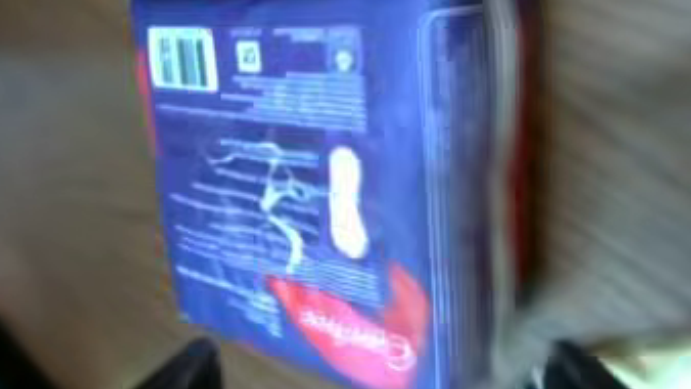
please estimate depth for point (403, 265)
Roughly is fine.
172 mm.
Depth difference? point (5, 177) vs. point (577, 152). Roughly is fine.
244 mm farther.
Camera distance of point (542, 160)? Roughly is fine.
I'd say 200 mm.
